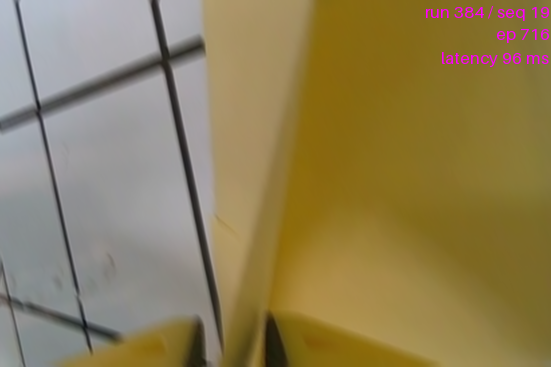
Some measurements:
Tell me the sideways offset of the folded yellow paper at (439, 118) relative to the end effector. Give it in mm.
39 millimeters to the right

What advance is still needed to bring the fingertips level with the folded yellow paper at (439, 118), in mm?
24 millimeters

